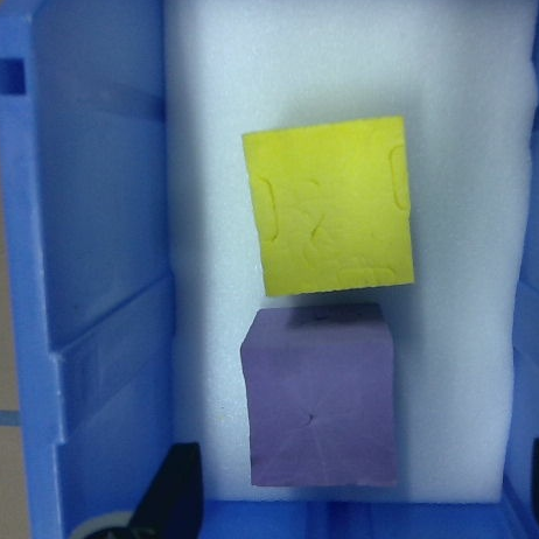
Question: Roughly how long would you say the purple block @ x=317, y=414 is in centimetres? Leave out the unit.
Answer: 8.1

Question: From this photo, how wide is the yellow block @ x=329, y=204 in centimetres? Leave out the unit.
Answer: 5.8

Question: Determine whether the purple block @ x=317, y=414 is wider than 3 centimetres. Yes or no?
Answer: yes

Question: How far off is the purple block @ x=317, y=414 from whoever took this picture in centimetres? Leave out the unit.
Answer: 21.5

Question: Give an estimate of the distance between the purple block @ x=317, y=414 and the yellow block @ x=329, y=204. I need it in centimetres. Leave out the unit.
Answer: 8.3

